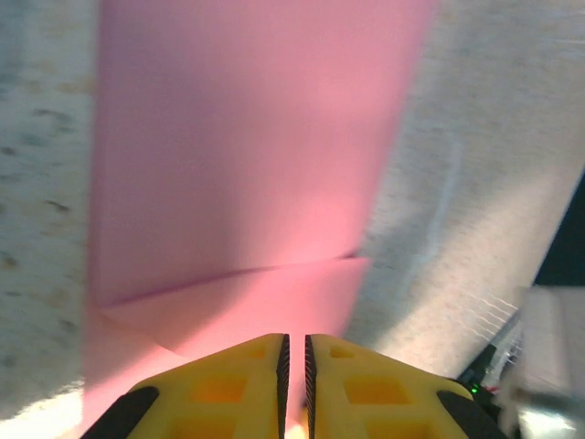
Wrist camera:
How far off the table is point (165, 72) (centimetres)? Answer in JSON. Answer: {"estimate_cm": 0.0}
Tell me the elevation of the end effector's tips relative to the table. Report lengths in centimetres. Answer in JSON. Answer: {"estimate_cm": 2.4}
